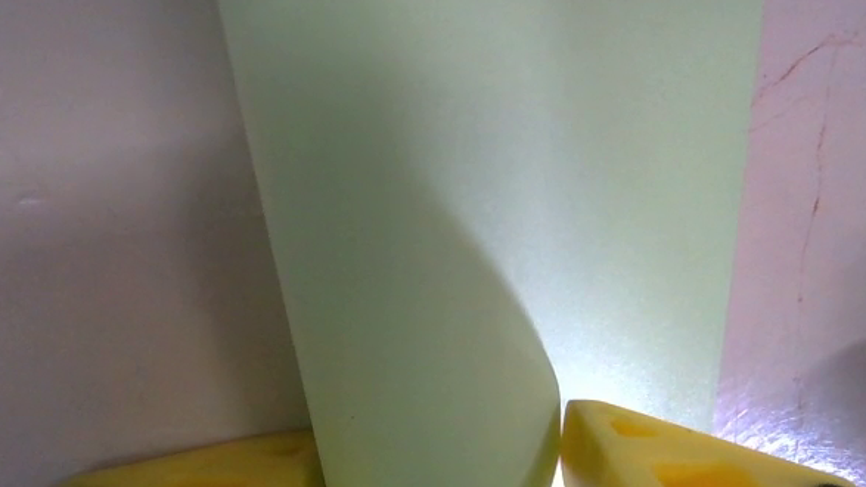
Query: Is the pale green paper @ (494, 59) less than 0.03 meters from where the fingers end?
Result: no
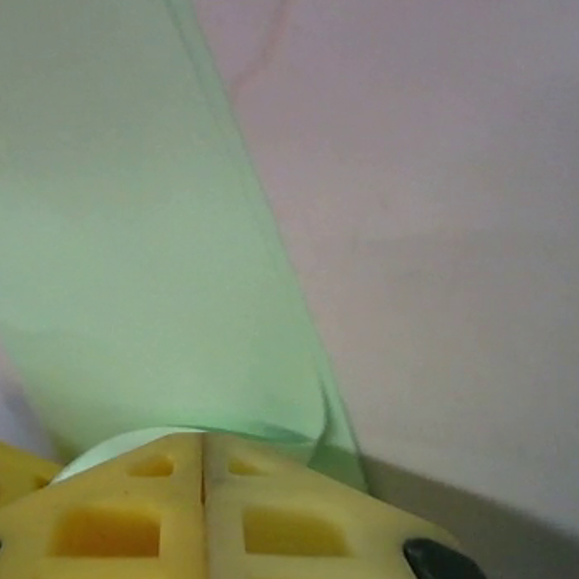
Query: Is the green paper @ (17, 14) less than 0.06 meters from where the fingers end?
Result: no
